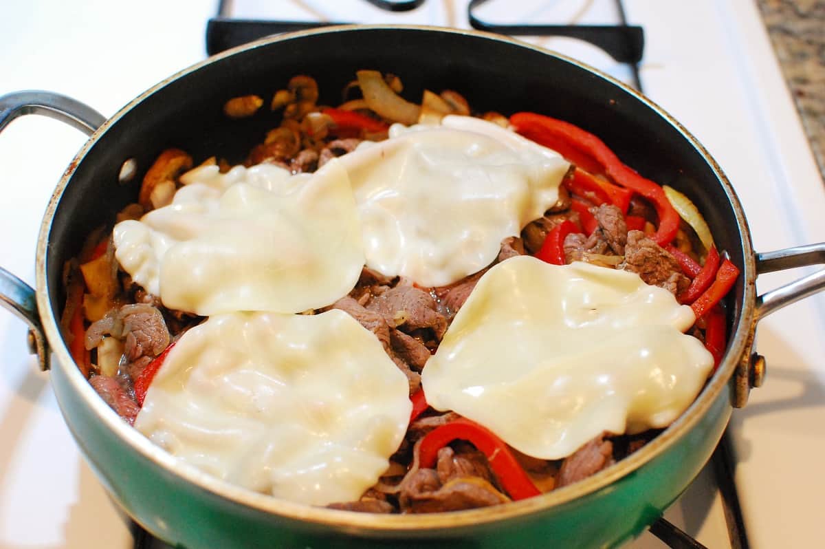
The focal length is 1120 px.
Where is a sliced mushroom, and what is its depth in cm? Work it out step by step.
Pixel: (162, 173)
Opposite edges: (137, 201), (183, 151)
Apparent size = √((183 - 137)² + (201 - 151)²) = 68 px
True size ≈ 3.1 cm
Depth = focal length · true size / apparent size = 1120 · 3.1 / 68 = 51.1 cm
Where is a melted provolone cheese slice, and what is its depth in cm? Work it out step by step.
Pixel: (565, 355)
Opposite edges: (429, 360), (709, 352)
Apparent size = √((709 - 429)² + (360 - 352)²) = 280 px
True size ≈ 10.8 cm
Depth = focal length · true size / apparent size = 1120 · 10.8 / 280 = 43.2 cm
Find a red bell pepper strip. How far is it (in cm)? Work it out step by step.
Pixel: (602, 162)
Opposite edges: (518, 112), (678, 221)
Apparent size = √((678 - 518)² + (221 - 112)²) = 194 px
True size ≈ 9.2 cm
Depth = focal length · true size / apparent size = 1120 · 9.2 / 194 = 53.1 cm
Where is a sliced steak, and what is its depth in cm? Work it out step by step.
Pixel: (445, 494)
Opposite edges: (400, 492), (508, 499)
Apparent size = √((508 - 400)² + (499 - 492)²) = 108 px
True size ≈ 3.9 cm
Depth = focal length · true size / apparent size = 1120 · 3.9 / 108 = 40.4 cm
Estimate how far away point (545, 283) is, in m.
0.456
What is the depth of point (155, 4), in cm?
65.8
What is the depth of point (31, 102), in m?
0.464
